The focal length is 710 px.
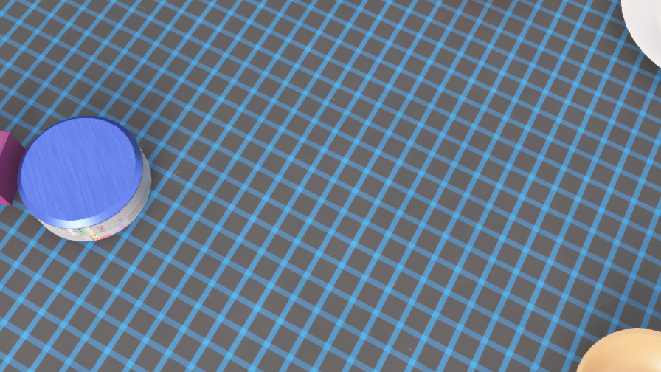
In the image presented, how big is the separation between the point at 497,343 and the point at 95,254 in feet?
0.924

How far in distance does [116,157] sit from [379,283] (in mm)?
200

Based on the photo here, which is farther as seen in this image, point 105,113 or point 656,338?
point 105,113

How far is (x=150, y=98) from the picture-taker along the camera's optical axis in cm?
54.7

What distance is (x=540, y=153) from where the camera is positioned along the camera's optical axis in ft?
1.738

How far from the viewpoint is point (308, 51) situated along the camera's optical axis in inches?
22.22

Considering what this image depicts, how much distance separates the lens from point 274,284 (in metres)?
0.489

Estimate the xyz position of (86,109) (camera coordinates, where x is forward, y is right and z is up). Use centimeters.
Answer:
(54.3, -18.5, 5.8)

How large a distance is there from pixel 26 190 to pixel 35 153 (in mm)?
28

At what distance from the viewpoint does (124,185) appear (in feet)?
1.575

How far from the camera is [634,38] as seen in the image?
552 mm

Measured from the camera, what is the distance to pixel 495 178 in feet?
1.712

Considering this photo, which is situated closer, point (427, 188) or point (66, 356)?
point (66, 356)

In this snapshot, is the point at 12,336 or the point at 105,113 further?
the point at 105,113

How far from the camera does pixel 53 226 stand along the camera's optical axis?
475mm

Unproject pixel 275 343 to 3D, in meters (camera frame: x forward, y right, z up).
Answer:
(0.473, -0.036, -0.104)

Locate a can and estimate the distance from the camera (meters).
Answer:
(85, 178), 0.482 meters

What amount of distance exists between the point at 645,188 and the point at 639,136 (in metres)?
0.042
